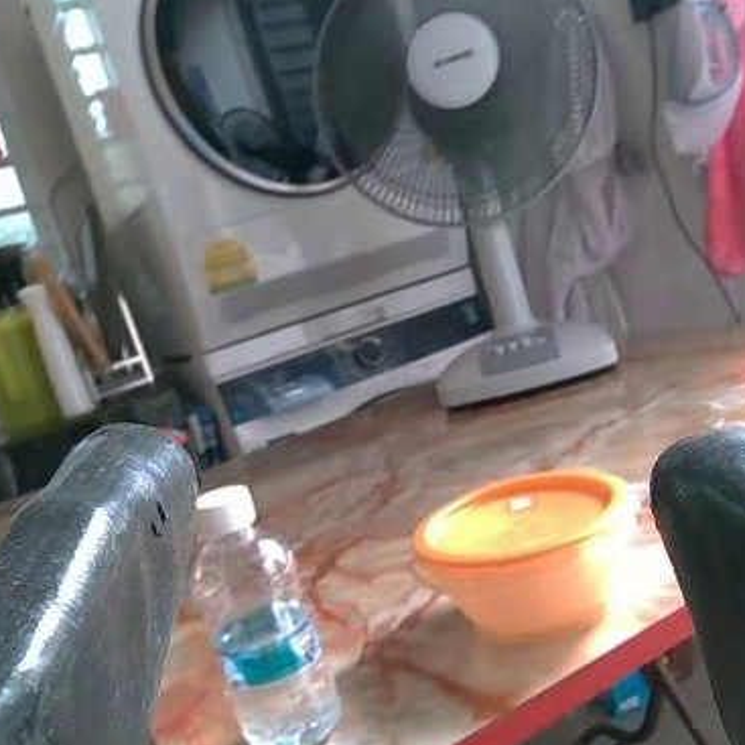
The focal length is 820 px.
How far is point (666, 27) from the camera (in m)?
1.146
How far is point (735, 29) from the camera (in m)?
1.076
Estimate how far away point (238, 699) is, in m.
0.425
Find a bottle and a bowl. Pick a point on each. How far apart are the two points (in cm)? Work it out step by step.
Bottle: pixel (266, 630), depth ~ 41.4 cm
Bowl: pixel (524, 553), depth ~ 42.8 cm
Difference across the image ~ 13.8 cm
Depth difference = 42.8 - 41.4 = 1.4 cm
Total distance = sqrt(difference across the image**2 + depth difference**2) = sqrt(13.8**2 + 1.4**2) = 13.9 cm
